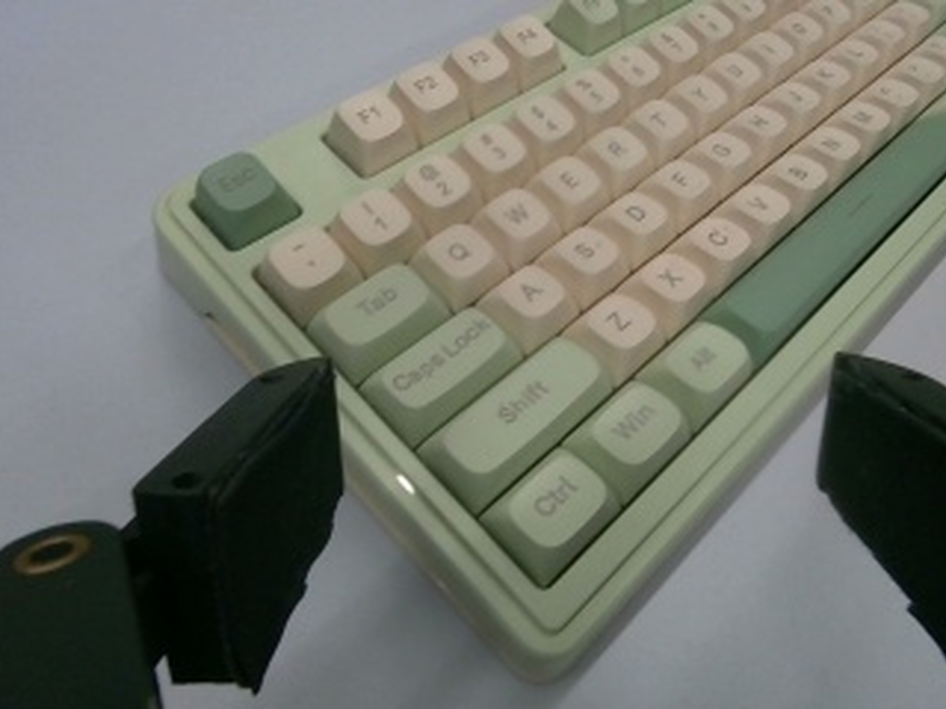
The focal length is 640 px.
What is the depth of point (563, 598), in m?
0.12
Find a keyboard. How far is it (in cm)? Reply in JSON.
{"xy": [580, 237], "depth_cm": 15.7}
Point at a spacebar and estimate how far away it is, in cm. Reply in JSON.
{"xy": [778, 293], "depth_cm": 15.3}
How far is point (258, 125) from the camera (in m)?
0.22
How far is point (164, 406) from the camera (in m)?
0.16
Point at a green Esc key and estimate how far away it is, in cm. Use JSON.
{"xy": [240, 205], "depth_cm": 14.6}
